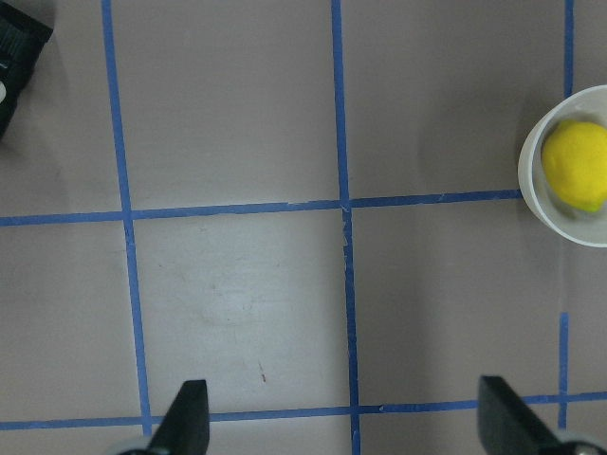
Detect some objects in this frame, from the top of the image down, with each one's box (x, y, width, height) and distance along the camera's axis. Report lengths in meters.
1. black plastic object: [0, 2, 53, 135]; 0.441 m
2. white bowl: [518, 85, 89, 162]; 0.432 m
3. yellow ball: [542, 120, 65, 92]; 0.423 m

